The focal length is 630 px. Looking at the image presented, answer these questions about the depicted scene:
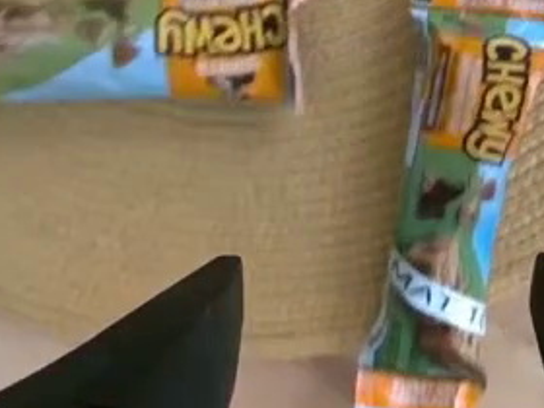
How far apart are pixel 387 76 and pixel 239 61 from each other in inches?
1.78

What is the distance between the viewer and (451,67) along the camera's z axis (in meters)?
0.162

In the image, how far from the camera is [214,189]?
7.61 inches

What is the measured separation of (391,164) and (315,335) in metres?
0.062

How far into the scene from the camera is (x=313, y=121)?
0.608 ft

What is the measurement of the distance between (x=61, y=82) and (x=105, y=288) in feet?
0.236

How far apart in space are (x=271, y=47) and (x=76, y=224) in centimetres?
8.5

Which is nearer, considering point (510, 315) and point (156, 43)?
point (156, 43)

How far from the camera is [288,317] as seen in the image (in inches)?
8.14

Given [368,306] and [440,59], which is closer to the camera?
[440,59]

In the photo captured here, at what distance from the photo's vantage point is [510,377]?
0.696 ft

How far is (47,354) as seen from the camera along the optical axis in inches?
8.68

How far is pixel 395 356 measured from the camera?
0.187 metres

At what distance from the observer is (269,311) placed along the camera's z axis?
207 mm

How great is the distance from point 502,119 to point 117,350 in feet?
0.415

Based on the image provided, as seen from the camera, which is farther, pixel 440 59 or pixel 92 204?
pixel 92 204

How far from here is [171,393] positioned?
73 mm

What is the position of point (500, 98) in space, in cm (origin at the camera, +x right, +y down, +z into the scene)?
(6.1, -2.8, 16.2)

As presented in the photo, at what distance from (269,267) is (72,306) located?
66mm

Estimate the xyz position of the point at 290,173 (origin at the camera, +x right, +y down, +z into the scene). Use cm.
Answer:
(0.6, -0.9, 19.1)

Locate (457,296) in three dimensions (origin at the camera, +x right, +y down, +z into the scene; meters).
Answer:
(0.053, 0.026, 0.178)
